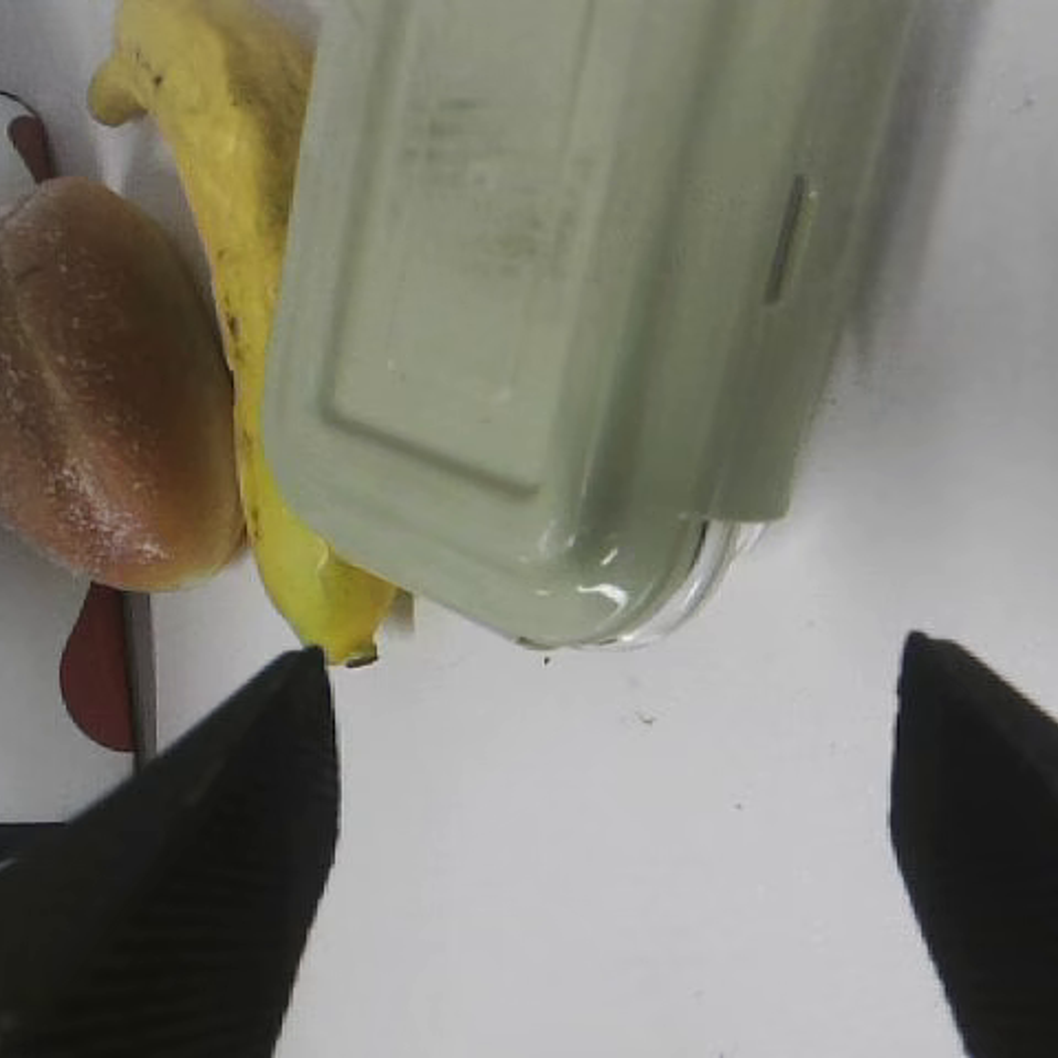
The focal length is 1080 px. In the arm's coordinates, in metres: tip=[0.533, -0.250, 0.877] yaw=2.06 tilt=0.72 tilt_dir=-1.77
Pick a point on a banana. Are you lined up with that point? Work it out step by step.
Banana: pixel (212, 67)
Where the gripper would land if it went straight down: (895, 623)
Offset right in the image ≈ -0.144 m
Offset up in the image ≈ 0.122 m
Image right, in the arm's axes = (cos(yaw), sin(yaw)) = (cos(2.06), sin(2.06)) = (-0.470, 0.883)
Image up, in the arm's axes = (-sin(yaw), cos(yaw)) = (-0.883, -0.470)
Move = offset right × image right + offset up × image up = -0.144 × (-0.470, 0.883) + 0.122 × (-0.883, -0.470) = (-0.040, -0.184) m
Target = tip + move = (0.533, -0.250) + (-0.040, -0.184) = (0.493, -0.434) m
Distance to move = √((-0.040)² + (-0.184)²) = 0.188 m
Lined up (within 0.02 m)? 0.188 ≥ 0.02, so no
